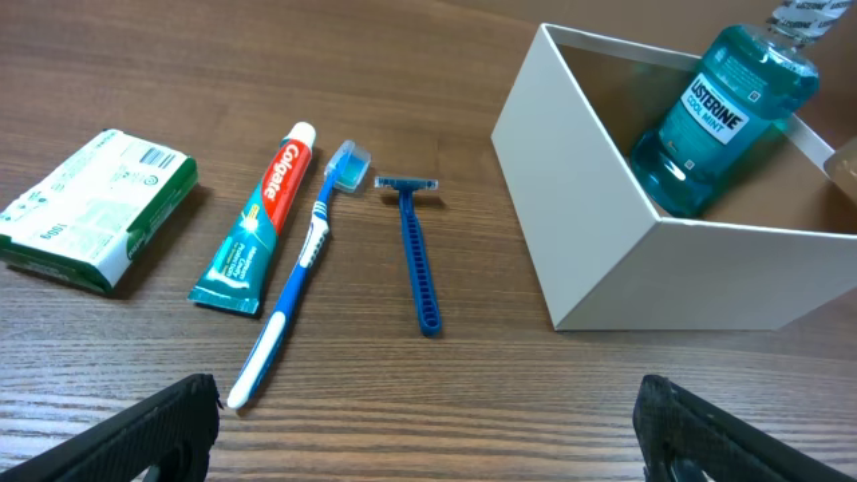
Going by the picture, should the toothpaste tube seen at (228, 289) be shifted left or right to make it more off-centre? Left
Which half of the photo, left or right, would you crop off to get rid of the toothpaste tube? Left
